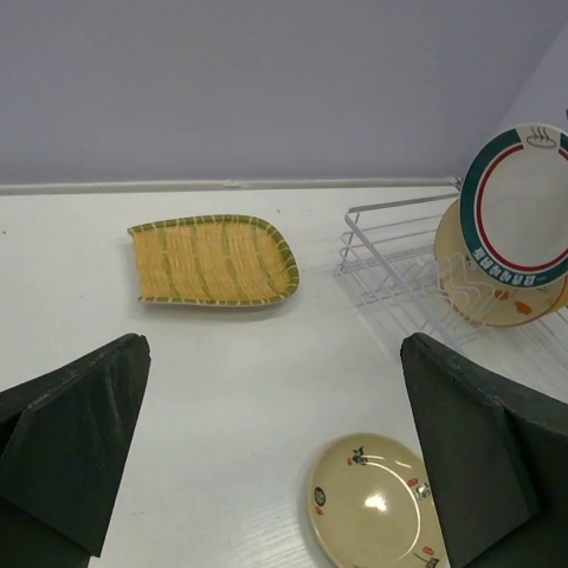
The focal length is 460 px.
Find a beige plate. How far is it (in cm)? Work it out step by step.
Pixel: (488, 302)
Edge pixels: (435, 240), (541, 316)
Size in the image = sqrt((541 - 435)^2 + (316 - 240)^2) = 130 px
Physical size ≈ 18.0 cm
Depth = focal length * physical size / size in the image = 460 * 18.0 / 130 = 63.7 cm
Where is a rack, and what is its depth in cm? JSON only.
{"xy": [565, 354], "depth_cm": 70.7}
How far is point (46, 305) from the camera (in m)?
0.521
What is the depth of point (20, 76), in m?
0.555
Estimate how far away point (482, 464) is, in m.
0.090
